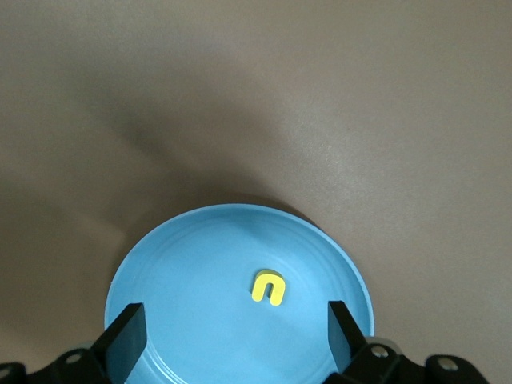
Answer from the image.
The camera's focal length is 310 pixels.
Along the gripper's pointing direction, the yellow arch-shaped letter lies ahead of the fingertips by 6.7 cm.
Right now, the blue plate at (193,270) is 8.2 cm from the gripper tips.
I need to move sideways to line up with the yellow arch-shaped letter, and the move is 1.9 cm to the right.
